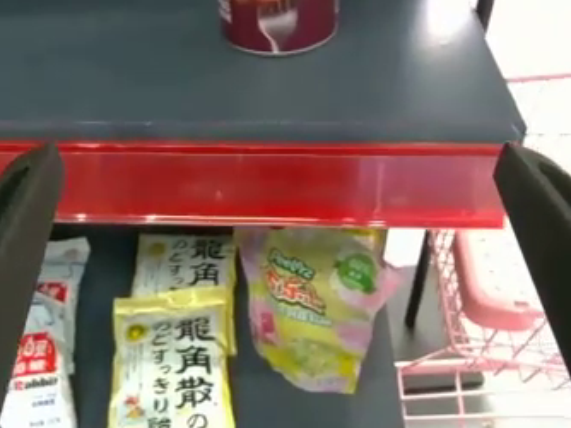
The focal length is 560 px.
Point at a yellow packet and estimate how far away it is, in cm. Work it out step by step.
Location: (170, 418)
Edge pixels: (113, 380), (225, 374)
Apparent size = sqrt((225 - 113)^2 + (380 - 374)^2) = 112 px
Actual size: about 14.4 cm
Distance from the camera = focal length * actual size / apparent size = 560 * 14.4 / 112 = 72.0 cm
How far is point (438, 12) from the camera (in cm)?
37.8
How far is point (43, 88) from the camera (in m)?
0.322
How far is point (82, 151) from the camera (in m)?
0.288
